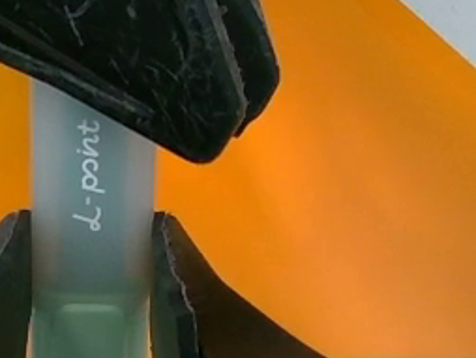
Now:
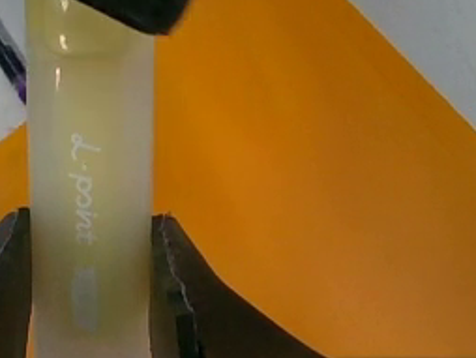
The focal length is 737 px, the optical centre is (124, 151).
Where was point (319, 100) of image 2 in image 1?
[284, 17]
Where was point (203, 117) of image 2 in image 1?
hidden
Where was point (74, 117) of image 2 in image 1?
out of view
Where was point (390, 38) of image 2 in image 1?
out of view
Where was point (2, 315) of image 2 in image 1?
on the gripper
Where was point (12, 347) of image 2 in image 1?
on the gripper
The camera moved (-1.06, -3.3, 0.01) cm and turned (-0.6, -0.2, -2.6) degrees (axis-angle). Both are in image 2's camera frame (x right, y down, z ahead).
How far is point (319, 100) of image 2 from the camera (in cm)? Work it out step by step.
Same point in image 1: (284, 17)
Lens distortion: small
Corrected for the turn = (284, 17) rotated by (0.6, 0.2, 2.6) degrees = (293, 16)
Disparity in y = 16 − 100 = -84 px
Pixels from centre = 16 − 151 = -135 px
Depth = (focal length × move down − pixels from centre × move ahead) / disparity = (737 × (-3.3) − (-135) × 0.01) / (-84) = (-2432.1 − (-1.35)) / (-84) = -2430.75 / (-84) = 28.9 cm
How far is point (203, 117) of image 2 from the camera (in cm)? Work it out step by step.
Same point in image 1: hidden, so can't triangulate
Depth ≈ 30.0 cm
